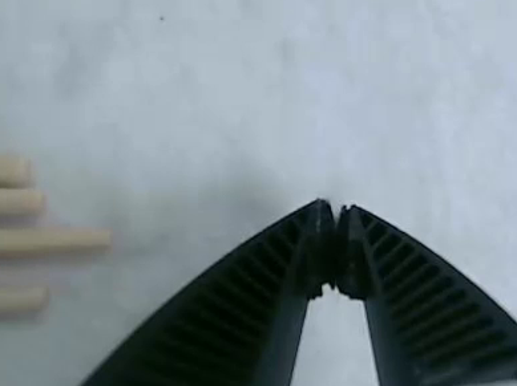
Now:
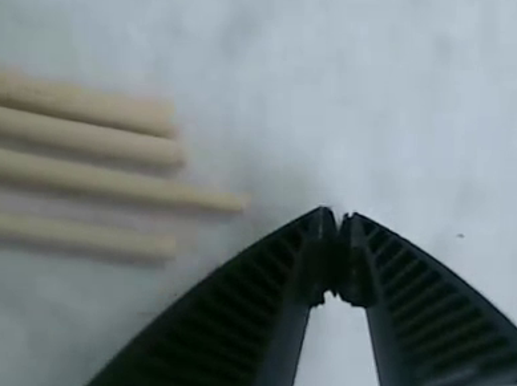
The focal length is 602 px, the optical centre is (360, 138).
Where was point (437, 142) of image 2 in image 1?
[302, 140]
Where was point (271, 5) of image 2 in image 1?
[108, 37]
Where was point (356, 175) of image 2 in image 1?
[225, 188]
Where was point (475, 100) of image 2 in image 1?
[332, 92]
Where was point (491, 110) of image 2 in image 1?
[350, 100]
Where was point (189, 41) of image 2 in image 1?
[28, 87]
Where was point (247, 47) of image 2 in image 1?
[90, 81]
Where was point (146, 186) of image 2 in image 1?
[7, 238]
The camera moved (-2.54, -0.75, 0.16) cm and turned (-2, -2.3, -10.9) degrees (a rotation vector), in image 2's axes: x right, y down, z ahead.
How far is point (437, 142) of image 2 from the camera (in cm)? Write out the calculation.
Match in image 1: (302, 140)
Lens distortion: small
Corrected for the turn = (302, 140) rotated by (2, 2.3, 10.9) degrees = (329, 110)
Disparity in x = 329 - 437 = -108 px
Pixels from centre = 329 - 360 = -31 px
Depth = (focal length * move right - pixels from centre * move ahead) / disparity = (602 * (-2.54) - (-31) * 0.16) / (-108) = (-1529.08 - (-4.96)) / (-108) = -1524.12 / (-108) = 14.1 cm
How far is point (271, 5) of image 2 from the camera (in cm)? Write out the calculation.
Match in image 1: (108, 37)
Lens distortion: small
Corrected for the turn = (108, 37) rotated by (2, 2.3, 10.9) degrees = (159, -26)
Disparity in x = 159 - 271 = -112 px
Pixels from centre = 159 - 360 = -201 px
Depth = (focal length * move right - pixels from centre * move ahead) / disparity = (602 * (-2.54) - (-201) * 0.16) / (-112) = (-1529.08 - (-32.16)) / (-112) = -1496.92 / (-112) = 13.4 cm
